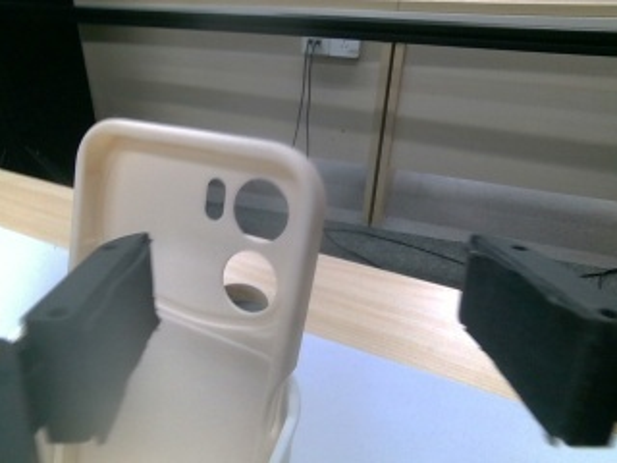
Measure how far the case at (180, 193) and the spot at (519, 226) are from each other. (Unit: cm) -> ~151.6 cm
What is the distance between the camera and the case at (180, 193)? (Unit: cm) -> ~12.6 cm
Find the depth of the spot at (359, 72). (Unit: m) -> ~1.240 m
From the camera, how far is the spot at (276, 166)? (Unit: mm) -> ~110 mm
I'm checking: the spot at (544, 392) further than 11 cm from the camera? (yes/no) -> no
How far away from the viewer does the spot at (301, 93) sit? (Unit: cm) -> ~131.3 cm
